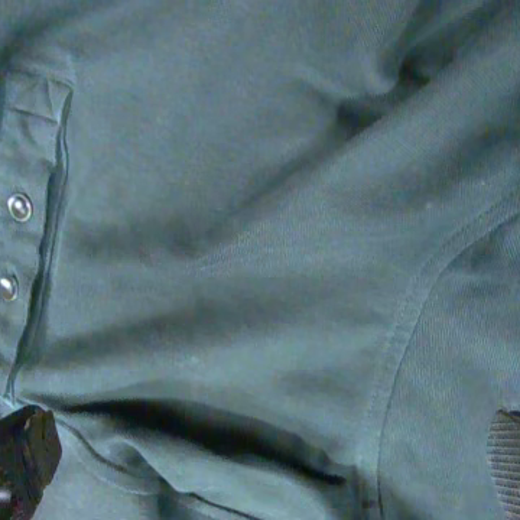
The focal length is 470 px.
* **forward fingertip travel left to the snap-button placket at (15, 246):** 11.6 cm
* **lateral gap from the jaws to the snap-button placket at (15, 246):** left: 11.4 cm
